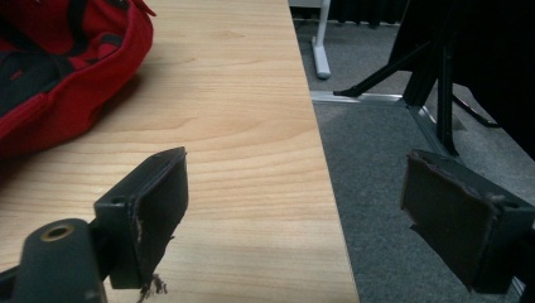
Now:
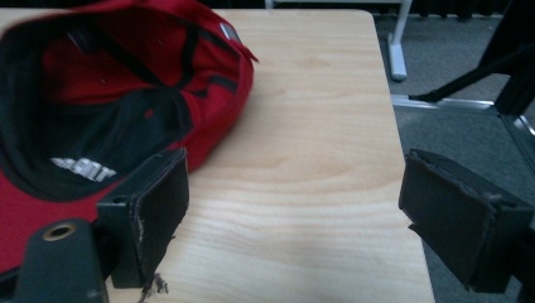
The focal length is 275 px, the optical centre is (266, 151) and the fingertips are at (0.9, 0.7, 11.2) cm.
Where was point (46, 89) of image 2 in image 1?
out of view
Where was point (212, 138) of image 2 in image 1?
[98, 97]
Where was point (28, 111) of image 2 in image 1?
out of view
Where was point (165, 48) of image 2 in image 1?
[46, 8]
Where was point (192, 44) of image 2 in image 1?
[79, 3]
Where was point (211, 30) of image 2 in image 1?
out of view
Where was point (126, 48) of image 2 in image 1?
out of view
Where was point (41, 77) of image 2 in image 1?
out of view
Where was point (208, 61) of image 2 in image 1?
[99, 21]
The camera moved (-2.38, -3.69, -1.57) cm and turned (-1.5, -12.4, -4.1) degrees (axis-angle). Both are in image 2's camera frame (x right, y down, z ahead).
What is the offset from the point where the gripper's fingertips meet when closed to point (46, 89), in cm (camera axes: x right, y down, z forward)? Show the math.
In image 1: out of view, so can't triangulate
Depth ≈ 25.1 cm
Right of the camera ≈ -20.4 cm
Down from the camera ≈ -5.7 cm
From the fingertips = (right, down, depth) - fingertips = (-20.4, -5.7, 25.1) - (0.9, 0.7, 11.2) = (-21.3, -6.4, 13.9) cm
Would closing now pinch that exact spot? no
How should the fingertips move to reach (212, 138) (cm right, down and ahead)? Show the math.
In image 1: (98, 97)
Lens distortion: small
With the camera's turn undone = (98, 97) rotated by (1.5, 12.4, 4.1) degrees = (174, 86)
Shift in y = 86 - 138 = -52 px
Pixels from centre = 86 - 151 = -65 px
Depth = (focal length * move down - pixels from centre * move ahead) / shift = (275 * (-3.69) - (-65) * (-1.57)) / (-52) = (-1014.75 - 102.05) / (-52) = -1116.8 / (-52) = 21.5 cm
Right of the camera = (x - centre x) * depth / focal length = (212 - 266) * 21.5 / 275 = -4.2 cm
Down from the camera = (y - centre y) * depth / focal length = (138 - 151) * 21.5 / 275 = -1.0 cm
From the fingertips = (right, down, depth) - fingertips = (-4.2, -1.0, 21.5) - (0.9, 0.7, 11.2) = (-5.1, -1.7, 10.3) cm
Would closing now pinch that exact spot? no
